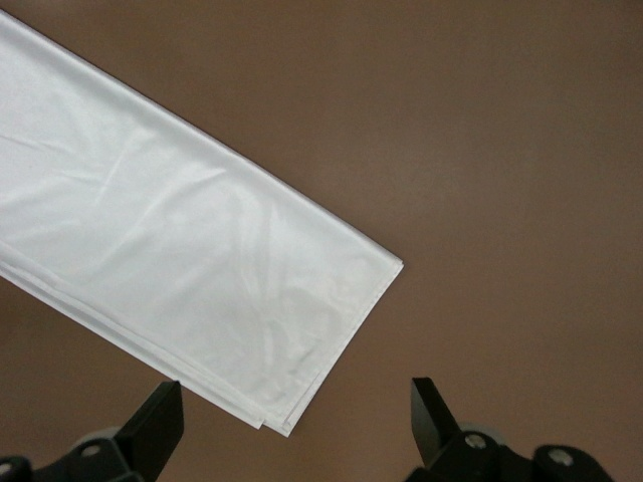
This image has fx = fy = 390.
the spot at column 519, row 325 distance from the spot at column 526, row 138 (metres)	0.287
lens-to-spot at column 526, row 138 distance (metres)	0.577
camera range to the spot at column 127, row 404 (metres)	0.620
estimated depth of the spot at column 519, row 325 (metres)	0.602
